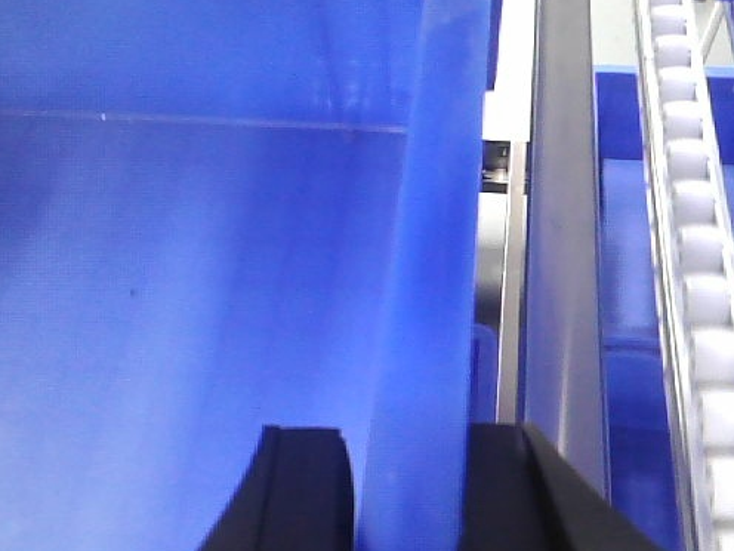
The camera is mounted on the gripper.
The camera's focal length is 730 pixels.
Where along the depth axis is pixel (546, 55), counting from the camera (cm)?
46.6
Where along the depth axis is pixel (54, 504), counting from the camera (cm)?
25.7
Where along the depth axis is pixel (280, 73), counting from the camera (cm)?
33.6
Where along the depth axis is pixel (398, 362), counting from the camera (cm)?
11.7
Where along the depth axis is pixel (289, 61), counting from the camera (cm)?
33.0
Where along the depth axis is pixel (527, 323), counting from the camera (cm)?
35.3
